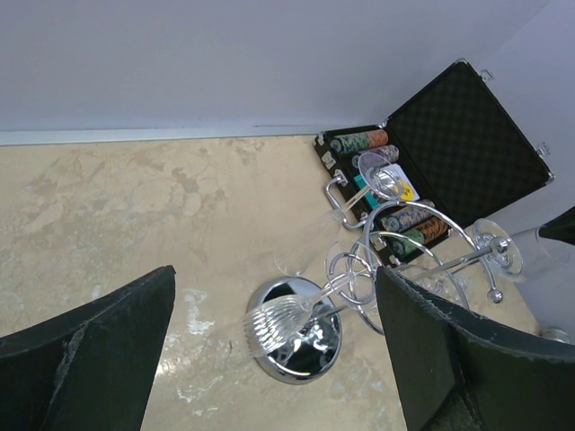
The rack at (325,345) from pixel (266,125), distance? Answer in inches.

16.1

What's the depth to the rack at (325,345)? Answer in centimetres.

48.8

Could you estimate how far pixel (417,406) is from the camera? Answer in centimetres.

10.1

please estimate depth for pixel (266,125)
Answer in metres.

0.669

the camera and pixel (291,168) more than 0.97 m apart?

Nope

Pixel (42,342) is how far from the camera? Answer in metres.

0.073

